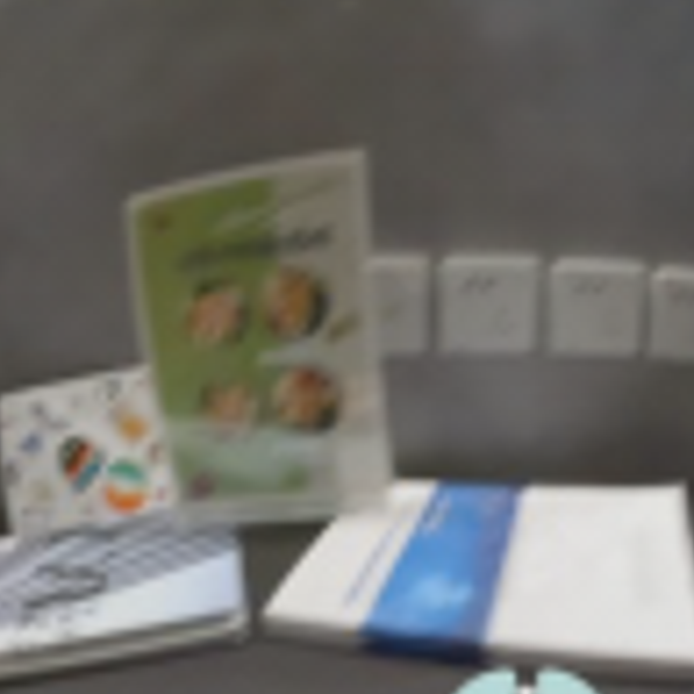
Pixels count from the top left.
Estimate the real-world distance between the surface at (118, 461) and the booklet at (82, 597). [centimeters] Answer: Approximately 18.2 centimeters.
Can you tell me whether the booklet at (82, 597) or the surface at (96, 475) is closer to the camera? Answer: The booklet at (82, 597).
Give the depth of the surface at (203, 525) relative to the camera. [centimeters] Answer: Approximately 57.2 centimeters.
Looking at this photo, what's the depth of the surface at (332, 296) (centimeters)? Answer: Approximately 52.5 centimeters.
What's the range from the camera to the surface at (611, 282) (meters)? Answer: Approximately 0.563 meters.
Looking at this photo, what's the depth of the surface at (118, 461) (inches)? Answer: Approximately 24.3 inches.
